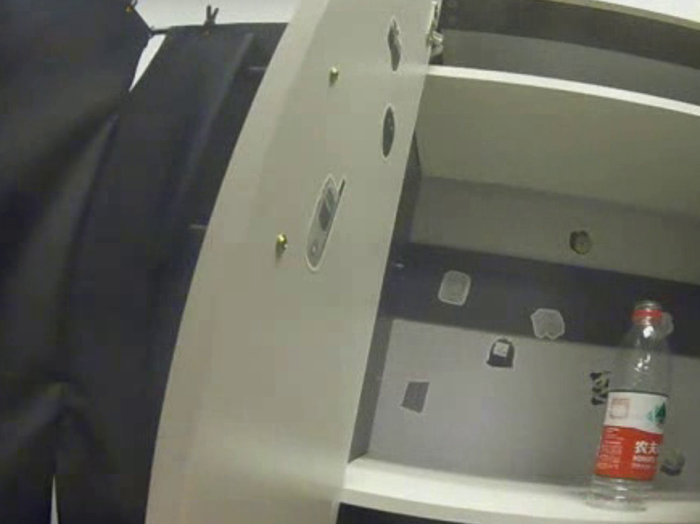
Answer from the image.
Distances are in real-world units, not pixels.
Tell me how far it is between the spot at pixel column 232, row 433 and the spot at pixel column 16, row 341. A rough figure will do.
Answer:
About 0.75 meters
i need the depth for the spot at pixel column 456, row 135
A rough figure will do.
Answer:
About 0.59 meters
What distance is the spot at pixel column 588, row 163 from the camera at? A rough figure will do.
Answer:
About 0.57 meters
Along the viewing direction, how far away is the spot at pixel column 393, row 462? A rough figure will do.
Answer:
About 0.58 meters
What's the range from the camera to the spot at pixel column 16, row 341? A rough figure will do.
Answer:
About 0.72 meters
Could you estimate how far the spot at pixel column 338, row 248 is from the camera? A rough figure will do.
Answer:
About 0.28 meters
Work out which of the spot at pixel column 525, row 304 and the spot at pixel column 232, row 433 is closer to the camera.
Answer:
The spot at pixel column 232, row 433
